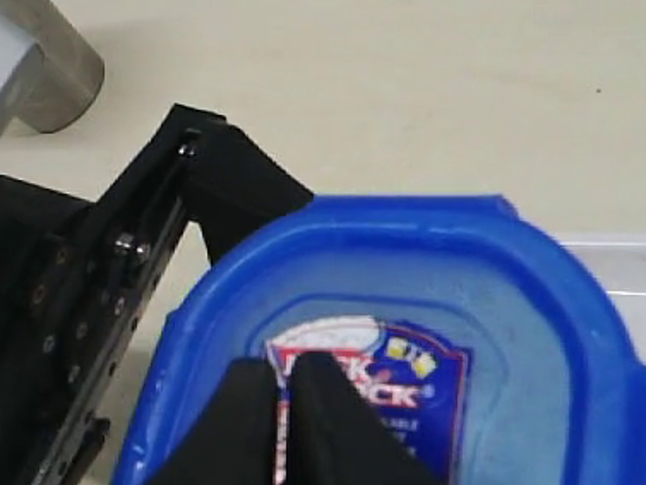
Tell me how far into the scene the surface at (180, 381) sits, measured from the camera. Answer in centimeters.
It's 15.8 cm away.
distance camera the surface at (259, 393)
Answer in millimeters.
That's 102 mm.
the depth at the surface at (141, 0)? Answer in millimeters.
Somewhere near 528 mm.
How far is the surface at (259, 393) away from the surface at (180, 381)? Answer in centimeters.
About 6.0 cm.
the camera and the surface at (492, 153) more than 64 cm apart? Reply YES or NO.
NO
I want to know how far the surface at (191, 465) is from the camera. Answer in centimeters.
Estimated at 8.4 cm.
